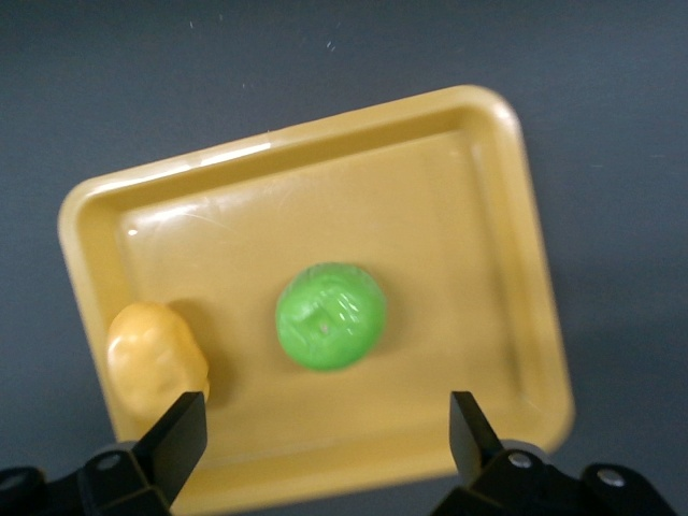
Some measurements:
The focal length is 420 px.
Query: Say the depth of the apple seen at (x=330, y=316).
Result: 262mm.
Query: What's the range from the camera to the surface at (x=79, y=44)?
Result: 309mm.
Query: Judging from the image, how far is the apple seen at (x=330, y=316) from the surface at (x=79, y=44)?
Result: 278mm.
Query: Where along the depth axis is the surface at (x=194, y=134), counting from the camera?
Result: 312mm.
